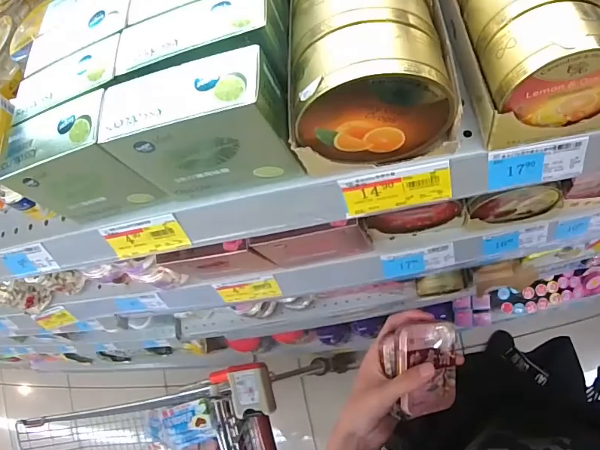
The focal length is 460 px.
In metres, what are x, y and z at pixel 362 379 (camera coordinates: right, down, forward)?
(0.057, 0.157, 0.450)

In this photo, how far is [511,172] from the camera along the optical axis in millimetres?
317

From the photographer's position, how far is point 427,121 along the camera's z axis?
0.277 metres

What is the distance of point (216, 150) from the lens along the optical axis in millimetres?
278

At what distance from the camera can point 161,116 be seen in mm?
244

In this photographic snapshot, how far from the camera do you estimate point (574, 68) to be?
0.213 metres

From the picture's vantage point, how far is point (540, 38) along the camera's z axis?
0.213 metres

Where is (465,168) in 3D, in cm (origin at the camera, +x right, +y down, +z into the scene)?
(11.8, -4.1, 31.6)

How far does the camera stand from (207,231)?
37.8 cm

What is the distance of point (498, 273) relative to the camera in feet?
3.014

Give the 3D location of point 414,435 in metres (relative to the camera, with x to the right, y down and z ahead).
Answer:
(0.131, 0.275, 0.543)

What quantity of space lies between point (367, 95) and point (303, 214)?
0.142 meters

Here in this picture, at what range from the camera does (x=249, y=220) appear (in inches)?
14.70
